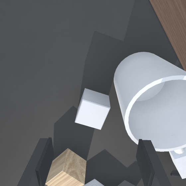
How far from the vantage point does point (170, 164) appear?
26.1 cm

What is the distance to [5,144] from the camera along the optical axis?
254mm

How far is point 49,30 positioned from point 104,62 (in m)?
0.076

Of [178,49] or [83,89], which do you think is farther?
[178,49]

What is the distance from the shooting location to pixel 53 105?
0.218 meters

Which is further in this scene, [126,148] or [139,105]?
[126,148]

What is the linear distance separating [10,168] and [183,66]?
969mm

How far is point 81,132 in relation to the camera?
0.237 meters

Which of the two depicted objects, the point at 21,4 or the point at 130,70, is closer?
the point at 130,70

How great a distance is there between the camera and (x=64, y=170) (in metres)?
0.215

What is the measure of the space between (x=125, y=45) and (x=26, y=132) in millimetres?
199

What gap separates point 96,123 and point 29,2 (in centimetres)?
15.8

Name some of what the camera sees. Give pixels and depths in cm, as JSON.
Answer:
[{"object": "block", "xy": [93, 109], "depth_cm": 17.8}, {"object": "mug", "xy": [155, 104], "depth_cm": 18.8}, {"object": "cube", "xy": [67, 170], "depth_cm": 22.0}]

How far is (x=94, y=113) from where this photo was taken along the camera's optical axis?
0.180 metres

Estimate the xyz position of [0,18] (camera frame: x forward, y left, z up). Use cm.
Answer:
(17.2, 10.6, 8.5)

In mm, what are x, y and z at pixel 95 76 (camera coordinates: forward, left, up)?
(197, -3, 22)

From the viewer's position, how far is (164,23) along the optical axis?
2.620 ft

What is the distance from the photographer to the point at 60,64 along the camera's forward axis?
0.192 m
